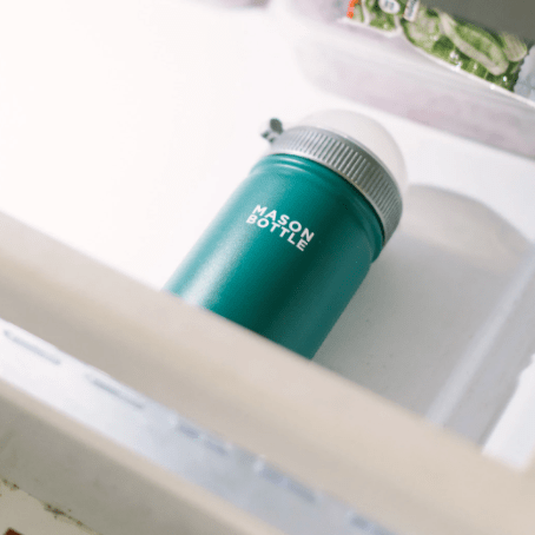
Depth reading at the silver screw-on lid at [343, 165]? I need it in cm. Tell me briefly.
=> That's 45.7 cm.
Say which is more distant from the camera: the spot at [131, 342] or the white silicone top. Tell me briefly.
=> The white silicone top is the farther one.
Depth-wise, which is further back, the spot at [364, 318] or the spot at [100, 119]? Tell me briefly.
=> Farther: the spot at [100, 119]
